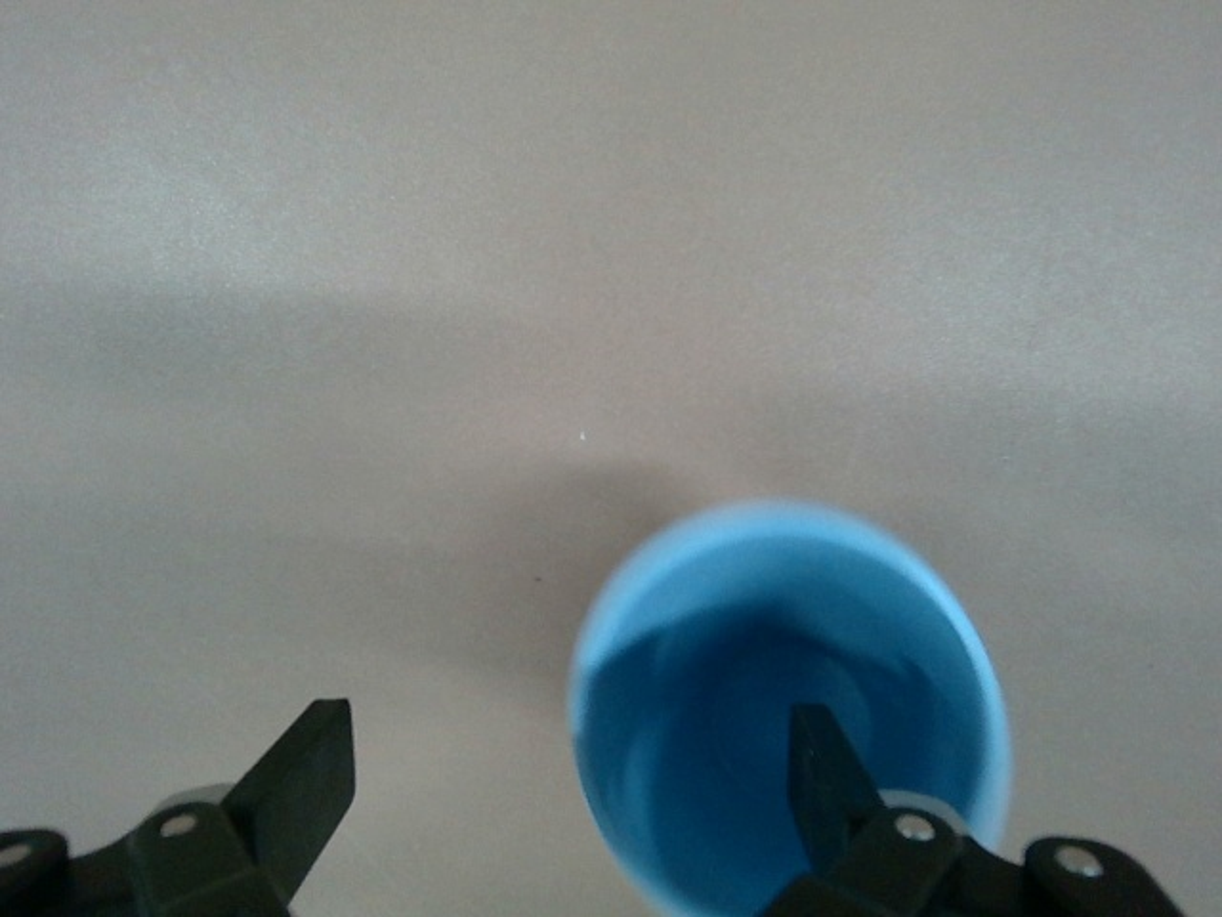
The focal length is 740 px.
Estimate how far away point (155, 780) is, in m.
0.233
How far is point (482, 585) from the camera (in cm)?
22.2
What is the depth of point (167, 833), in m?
0.102
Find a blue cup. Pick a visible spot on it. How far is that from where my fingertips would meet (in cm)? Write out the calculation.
Where the fingertips would meet: pixel (570, 746), depth ≈ 16.4 cm
Blue cup: pixel (753, 610), depth ≈ 18.6 cm
Forward = object depth − fingertip depth = 18.6 − 16.4 = 2.2 cm
Right of the fingertips ≈ 4.4 cm
Down from the fingertips ≈ -2.6 cm
Straight-line distance = √(forward² + right² + down²) = √(2.2² + 4.4² + (-2.6)²) = 5.6 cm
